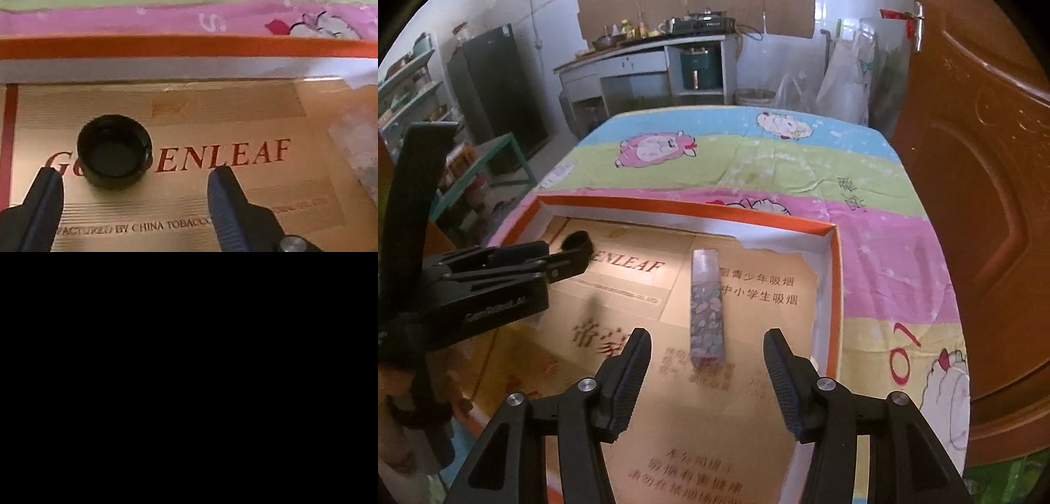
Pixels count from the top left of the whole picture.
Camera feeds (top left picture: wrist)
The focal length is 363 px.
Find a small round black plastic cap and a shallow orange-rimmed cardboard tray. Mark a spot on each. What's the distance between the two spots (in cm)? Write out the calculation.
Small round black plastic cap: at (115, 153), depth ≈ 14.9 cm
Shallow orange-rimmed cardboard tray: at (200, 42), depth ≈ 16.0 cm
Gap in the image plane ≈ 6.0 cm
Depth gap = 16.0 − 14.9 = 1.1 cm
Distance = √(gap in the image plane² + depth gap²) = √(6.0² + 1.1²) = 6.1 cm
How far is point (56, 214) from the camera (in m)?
0.107
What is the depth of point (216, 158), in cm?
15.7
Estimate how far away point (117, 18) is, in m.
0.205
